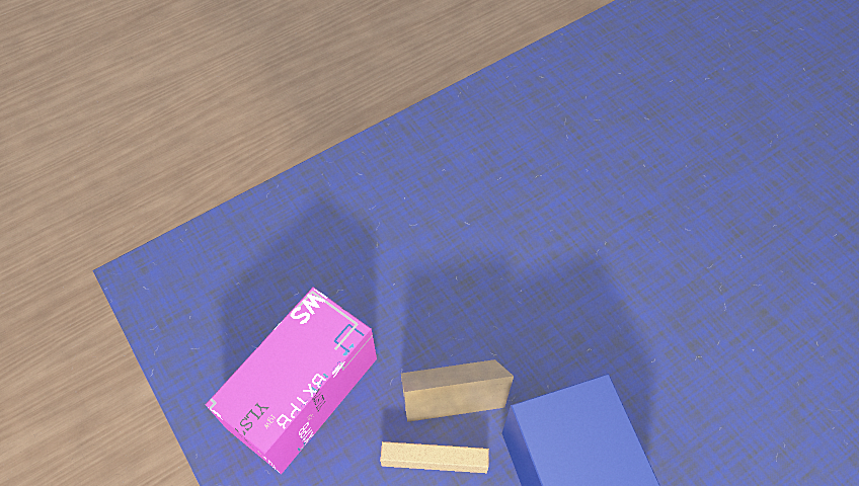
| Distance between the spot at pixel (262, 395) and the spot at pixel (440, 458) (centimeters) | 14 centimeters |
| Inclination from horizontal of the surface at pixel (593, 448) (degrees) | 0 deg |
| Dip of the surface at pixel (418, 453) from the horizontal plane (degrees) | 0 deg |
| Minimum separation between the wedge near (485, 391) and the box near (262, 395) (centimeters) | 2 centimeters |
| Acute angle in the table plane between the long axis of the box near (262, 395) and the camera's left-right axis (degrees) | 53 deg |
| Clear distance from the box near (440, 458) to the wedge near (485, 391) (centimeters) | 2 centimeters |
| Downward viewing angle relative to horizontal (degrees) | 61 deg |
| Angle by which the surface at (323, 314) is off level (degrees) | 0 deg |
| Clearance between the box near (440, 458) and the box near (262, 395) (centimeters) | 5 centimeters |
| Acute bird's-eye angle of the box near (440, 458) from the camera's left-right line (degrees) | 4 deg |
